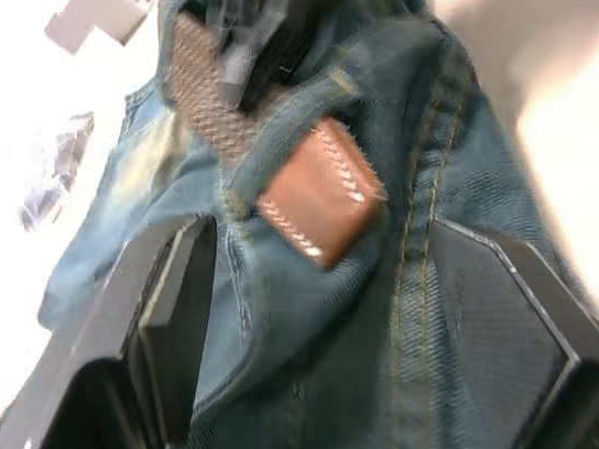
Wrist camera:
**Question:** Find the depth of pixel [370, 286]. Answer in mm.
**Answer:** 127 millimeters.

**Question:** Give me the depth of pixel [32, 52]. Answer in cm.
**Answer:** Close to 70.1 centimeters.

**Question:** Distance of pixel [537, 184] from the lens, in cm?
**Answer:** It's roughly 10.5 centimeters from the lens.

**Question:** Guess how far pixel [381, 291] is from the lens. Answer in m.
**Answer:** Looks like 0.126 meters.

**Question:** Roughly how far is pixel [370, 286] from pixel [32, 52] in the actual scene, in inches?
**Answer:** About 31.6 inches, straight-line.

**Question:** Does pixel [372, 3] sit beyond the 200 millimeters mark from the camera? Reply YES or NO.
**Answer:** NO

